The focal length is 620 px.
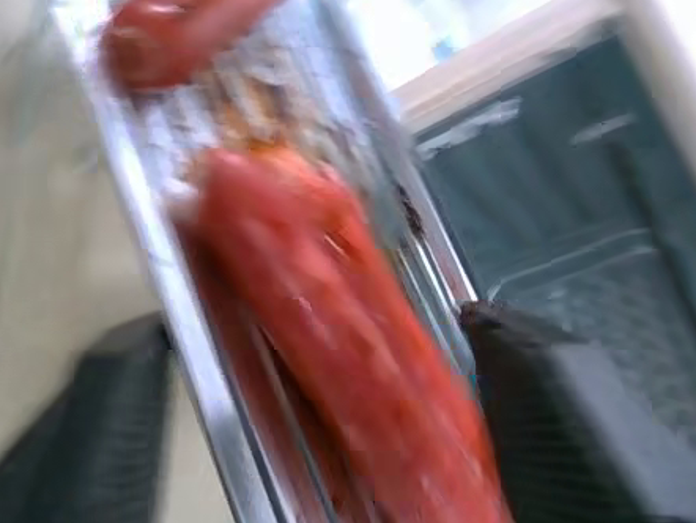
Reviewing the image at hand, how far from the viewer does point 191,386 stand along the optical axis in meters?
0.100

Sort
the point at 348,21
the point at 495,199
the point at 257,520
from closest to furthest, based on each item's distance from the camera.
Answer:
the point at 257,520
the point at 348,21
the point at 495,199

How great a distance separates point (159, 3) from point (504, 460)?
0.102m

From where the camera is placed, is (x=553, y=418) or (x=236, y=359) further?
(x=236, y=359)

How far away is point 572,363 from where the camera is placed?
7.5cm

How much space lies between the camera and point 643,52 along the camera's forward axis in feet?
0.753

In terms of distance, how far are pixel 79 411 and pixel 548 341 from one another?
5.7 centimetres

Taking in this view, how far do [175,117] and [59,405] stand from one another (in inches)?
2.77

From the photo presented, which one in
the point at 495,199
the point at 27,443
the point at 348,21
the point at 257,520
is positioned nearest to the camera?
the point at 27,443

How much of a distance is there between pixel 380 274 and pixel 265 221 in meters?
0.023

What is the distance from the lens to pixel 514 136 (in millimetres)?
323

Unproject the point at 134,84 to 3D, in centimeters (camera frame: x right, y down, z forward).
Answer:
(-4.1, -3.4, 11.7)

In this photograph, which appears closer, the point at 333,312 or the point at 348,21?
the point at 333,312

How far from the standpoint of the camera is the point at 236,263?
0.342 feet

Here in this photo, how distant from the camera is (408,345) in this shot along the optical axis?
0.109 m

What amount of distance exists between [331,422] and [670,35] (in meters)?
0.190

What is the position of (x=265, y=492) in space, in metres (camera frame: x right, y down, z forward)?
(-0.014, 0.038, 0.102)

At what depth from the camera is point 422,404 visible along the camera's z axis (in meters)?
0.106

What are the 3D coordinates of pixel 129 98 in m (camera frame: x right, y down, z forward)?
(-0.042, -0.032, 0.118)

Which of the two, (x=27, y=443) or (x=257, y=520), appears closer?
(x=27, y=443)

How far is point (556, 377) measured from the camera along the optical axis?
0.235 feet

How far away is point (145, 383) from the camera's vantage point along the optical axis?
0.080 metres
